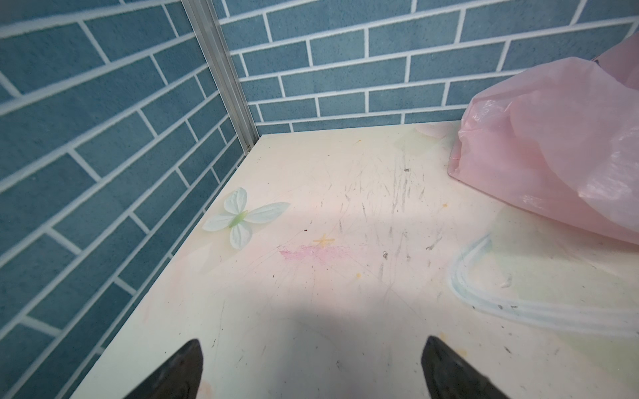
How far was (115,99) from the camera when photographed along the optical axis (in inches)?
10.32

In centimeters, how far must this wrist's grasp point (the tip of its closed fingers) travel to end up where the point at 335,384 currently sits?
9.3

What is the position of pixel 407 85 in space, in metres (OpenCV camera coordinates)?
(0.161, -0.206, 0.372)

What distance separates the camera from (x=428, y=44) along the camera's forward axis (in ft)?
1.083

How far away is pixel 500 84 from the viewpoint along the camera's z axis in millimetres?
242

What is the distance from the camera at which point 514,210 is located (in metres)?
0.231

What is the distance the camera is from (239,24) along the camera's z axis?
37.2 cm

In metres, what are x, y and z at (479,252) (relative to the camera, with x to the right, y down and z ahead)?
(0.156, 0.030, 0.207)

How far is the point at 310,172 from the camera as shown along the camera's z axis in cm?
34.7

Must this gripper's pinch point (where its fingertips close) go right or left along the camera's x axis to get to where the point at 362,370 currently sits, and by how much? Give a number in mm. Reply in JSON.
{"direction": "right", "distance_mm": 39}

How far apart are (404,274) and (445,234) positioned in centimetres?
6.3

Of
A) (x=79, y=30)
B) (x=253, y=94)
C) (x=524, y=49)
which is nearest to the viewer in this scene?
(x=79, y=30)

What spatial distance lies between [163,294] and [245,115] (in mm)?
349

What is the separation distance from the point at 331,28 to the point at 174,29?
0.769 ft

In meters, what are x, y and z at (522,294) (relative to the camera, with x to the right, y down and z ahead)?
(0.168, 0.056, 0.177)

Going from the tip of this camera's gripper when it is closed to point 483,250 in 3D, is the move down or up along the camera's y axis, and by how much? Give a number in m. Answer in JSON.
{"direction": "up", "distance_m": 0.023}

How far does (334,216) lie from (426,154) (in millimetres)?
166

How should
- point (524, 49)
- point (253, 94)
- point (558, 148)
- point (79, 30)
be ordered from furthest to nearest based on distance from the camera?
point (253, 94)
point (524, 49)
point (79, 30)
point (558, 148)

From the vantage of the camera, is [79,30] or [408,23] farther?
[408,23]

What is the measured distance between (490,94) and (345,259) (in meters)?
0.237

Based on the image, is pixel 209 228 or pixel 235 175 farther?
pixel 235 175

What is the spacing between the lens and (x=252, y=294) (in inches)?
8.86

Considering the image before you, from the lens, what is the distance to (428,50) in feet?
1.095

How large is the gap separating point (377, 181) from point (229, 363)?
9.96 inches

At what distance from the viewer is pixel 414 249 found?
22.2 cm

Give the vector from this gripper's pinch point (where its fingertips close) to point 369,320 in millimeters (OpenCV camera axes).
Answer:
(50, 28, 92)

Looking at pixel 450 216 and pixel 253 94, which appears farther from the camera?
pixel 253 94
